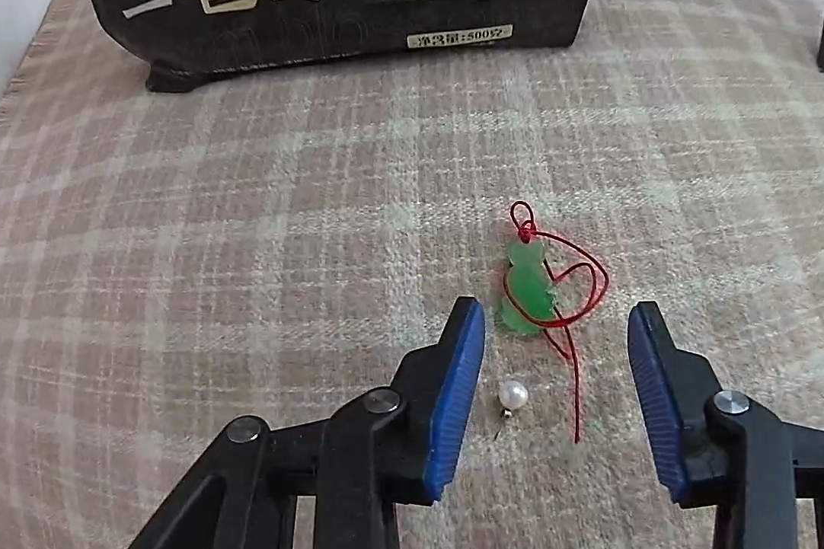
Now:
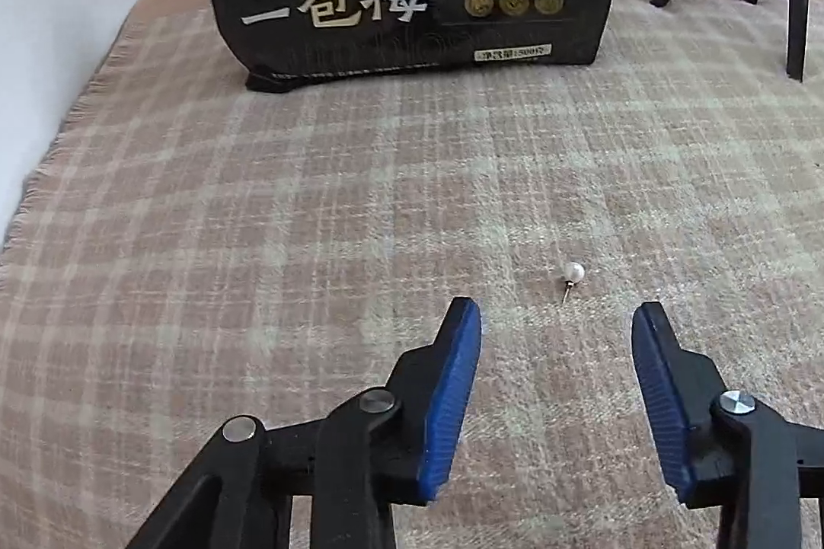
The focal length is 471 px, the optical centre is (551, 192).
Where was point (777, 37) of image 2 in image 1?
[805, 15]
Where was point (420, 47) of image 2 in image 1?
[336, 32]
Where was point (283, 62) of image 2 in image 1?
[177, 58]
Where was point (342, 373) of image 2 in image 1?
hidden
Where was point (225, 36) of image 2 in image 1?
[107, 29]
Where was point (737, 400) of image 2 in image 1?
on the gripper
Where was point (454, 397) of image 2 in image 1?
on the gripper
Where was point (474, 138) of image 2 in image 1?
[395, 170]
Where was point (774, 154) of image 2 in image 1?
[802, 192]
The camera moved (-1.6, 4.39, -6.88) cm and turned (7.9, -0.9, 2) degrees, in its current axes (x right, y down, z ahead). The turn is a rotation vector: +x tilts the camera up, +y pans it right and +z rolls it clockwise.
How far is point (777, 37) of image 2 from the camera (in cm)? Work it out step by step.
Match in image 1: (805, 15)
Lens distortion: too large to triangulate
Depth by eye: about 36.4 cm
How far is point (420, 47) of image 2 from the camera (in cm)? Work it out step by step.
Match in image 1: (336, 32)
Lens distortion: too large to triangulate
Depth by eye: about 25.9 cm
